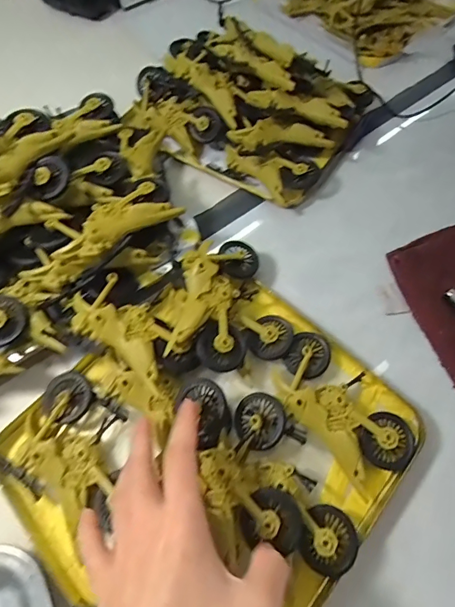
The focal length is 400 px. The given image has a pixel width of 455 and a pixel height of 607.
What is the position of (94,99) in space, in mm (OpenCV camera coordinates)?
(-141, -220, 424)

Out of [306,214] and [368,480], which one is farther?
[306,214]

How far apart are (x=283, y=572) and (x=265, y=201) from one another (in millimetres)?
307

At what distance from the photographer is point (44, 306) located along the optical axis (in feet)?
1.12

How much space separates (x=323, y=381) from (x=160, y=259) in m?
0.17

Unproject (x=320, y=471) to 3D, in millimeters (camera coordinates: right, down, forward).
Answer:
(70, 121, 307)

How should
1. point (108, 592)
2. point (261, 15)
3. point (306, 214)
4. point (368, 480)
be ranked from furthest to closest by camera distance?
point (261, 15)
point (306, 214)
point (368, 480)
point (108, 592)

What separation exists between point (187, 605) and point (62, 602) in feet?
0.44

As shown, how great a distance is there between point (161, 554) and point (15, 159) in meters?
0.30

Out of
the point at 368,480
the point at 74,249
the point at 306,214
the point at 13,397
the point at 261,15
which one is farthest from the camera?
the point at 261,15

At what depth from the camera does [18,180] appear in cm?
33.7

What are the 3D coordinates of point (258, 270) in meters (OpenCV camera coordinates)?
(0.030, -0.032, 0.372)

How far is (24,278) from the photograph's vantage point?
0.35m

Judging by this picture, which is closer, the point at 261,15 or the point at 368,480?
the point at 368,480

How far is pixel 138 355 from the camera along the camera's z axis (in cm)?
32.1

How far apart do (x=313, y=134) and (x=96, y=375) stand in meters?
0.31

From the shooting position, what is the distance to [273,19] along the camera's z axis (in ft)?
1.76

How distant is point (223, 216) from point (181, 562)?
0.30 m

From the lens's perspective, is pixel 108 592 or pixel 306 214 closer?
pixel 108 592

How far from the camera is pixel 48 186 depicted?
1.152 ft

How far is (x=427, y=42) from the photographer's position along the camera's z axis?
1.580 feet

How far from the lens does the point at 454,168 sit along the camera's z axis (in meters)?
0.41

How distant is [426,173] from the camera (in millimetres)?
419
